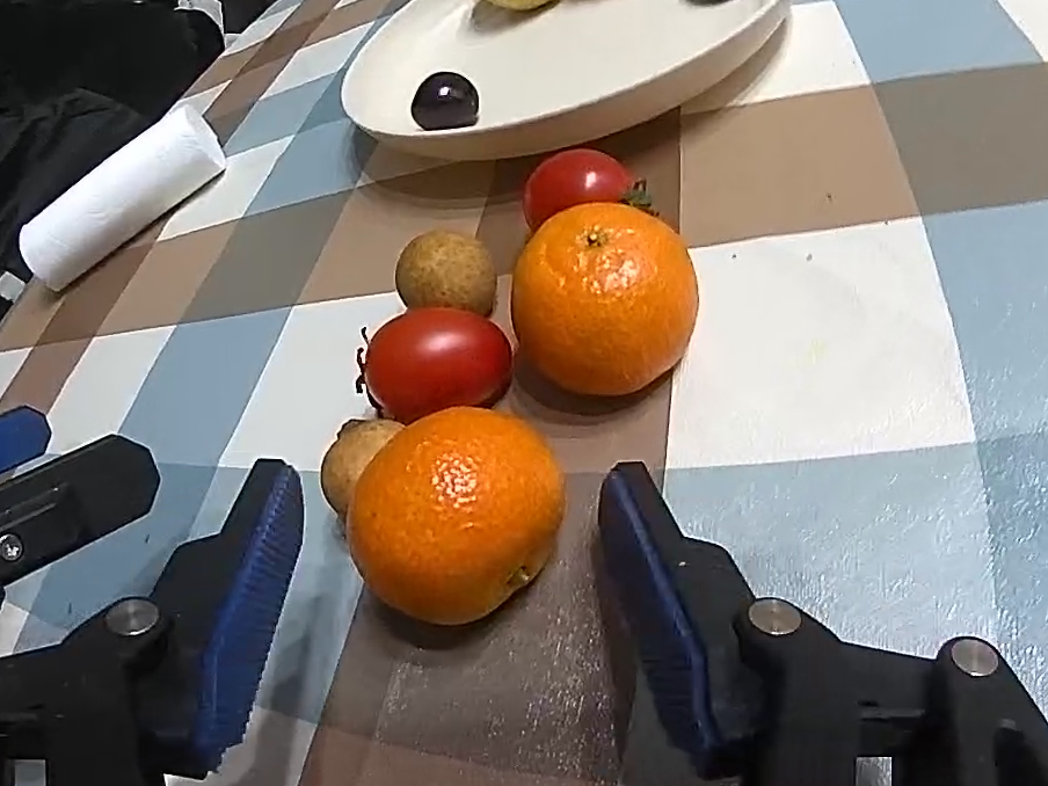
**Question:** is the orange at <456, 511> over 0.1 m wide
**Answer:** No

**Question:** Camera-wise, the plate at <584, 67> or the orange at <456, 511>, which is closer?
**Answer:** The orange

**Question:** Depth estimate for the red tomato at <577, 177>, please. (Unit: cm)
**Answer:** Approx. 17.4 cm

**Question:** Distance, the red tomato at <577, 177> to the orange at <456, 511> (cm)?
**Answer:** Approx. 9.5 cm

